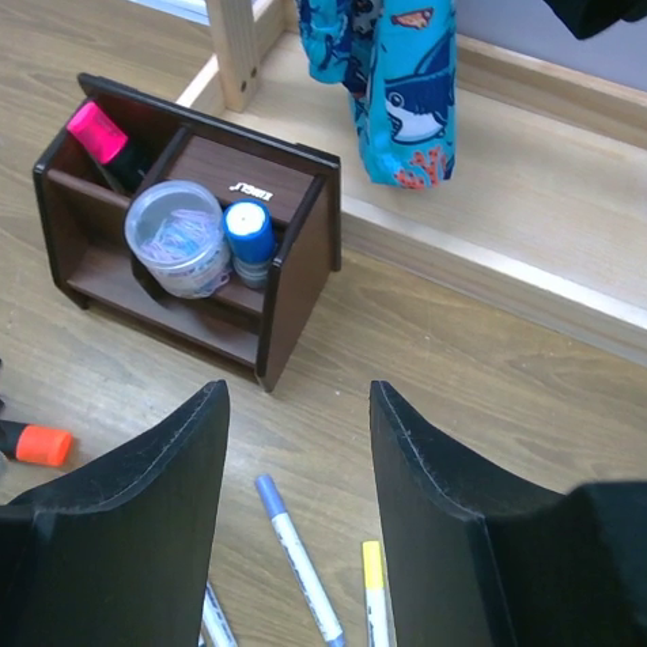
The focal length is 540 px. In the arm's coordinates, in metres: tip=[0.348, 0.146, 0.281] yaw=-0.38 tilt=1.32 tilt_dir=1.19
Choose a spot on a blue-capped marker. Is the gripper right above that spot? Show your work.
Blue-capped marker: at (313, 591)
Where the gripper would land: (317, 510)
Error right in the image ≈ -0.003 m
Error up in the image ≈ -0.054 m
Image right, in the arm's axes = (cos(yaw), sin(yaw)) = (cos(-0.38), sin(-0.38)) = (0.929, -0.371)
Image up, in the arm's axes = (-sin(yaw), cos(yaw)) = (0.371, 0.929)
Move = error right × image right + error up × image up = -0.003 × (0.929, -0.371) + (-0.054) × (0.371, 0.929) = (-0.023, -0.049) m
Goal = tip + move = (0.348, 0.146) + (-0.023, -0.049) = (0.325, 0.097) m
Distance to move = √((-0.023)² + (-0.049)²) = 0.054 m
Lined up (within 0.02 m)? 0.054 ≥ 0.02, so no
